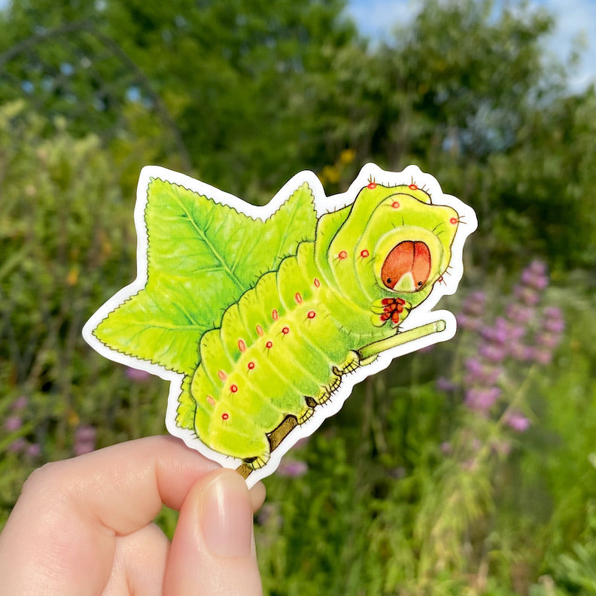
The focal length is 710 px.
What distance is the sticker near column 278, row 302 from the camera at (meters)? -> Relative to the camera, the sticker near column 278, row 302 sits at a depth of 0.136 meters.
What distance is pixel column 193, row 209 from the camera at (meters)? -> Relative to the camera, pixel column 193, row 209 sits at a depth of 0.135 meters.
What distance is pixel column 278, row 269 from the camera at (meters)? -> Relative to the camera, pixel column 278, row 269 sits at a depth of 0.137 meters.
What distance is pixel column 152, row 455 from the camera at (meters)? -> Relative to the camera, pixel column 152, row 455 sits at a depth of 0.154 meters.
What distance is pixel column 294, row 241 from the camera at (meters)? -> Relative to the camera, pixel column 294, row 241 sits at a depth of 0.138 meters.
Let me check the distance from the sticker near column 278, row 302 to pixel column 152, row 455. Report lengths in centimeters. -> distance from the sticker near column 278, row 302 to pixel column 152, row 455 is roughly 4.7 centimeters
